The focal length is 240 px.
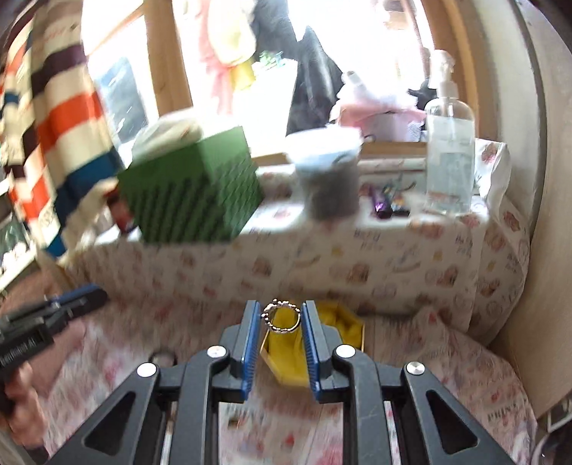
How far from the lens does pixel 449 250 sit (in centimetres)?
23.6

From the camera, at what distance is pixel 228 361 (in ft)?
0.234

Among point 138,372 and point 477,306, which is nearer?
point 138,372

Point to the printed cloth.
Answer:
(473, 375)

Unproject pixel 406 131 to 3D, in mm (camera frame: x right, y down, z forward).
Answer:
(226, -193, 369)

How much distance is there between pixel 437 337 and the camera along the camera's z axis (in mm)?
219

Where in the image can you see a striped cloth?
(53, 115)

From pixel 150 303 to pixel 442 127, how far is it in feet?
1.930

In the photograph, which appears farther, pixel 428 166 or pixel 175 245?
pixel 175 245

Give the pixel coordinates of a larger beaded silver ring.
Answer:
[281,318]

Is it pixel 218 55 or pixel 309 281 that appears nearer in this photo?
pixel 309 281

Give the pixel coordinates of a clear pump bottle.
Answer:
(450, 157)

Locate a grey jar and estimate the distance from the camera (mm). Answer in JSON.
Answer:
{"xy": [330, 176], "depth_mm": 256}

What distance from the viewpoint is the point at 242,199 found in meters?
0.309

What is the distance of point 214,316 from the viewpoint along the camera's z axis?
0.362 meters

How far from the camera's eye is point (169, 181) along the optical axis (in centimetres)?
25.0

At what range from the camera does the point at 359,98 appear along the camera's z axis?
351mm

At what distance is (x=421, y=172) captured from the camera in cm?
30.8

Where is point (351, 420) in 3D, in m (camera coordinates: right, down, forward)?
(0.018, 0.049, 0.045)

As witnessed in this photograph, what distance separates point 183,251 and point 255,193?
0.146 metres

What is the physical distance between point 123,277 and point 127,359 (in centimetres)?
23.1

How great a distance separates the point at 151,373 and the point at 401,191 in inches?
13.74
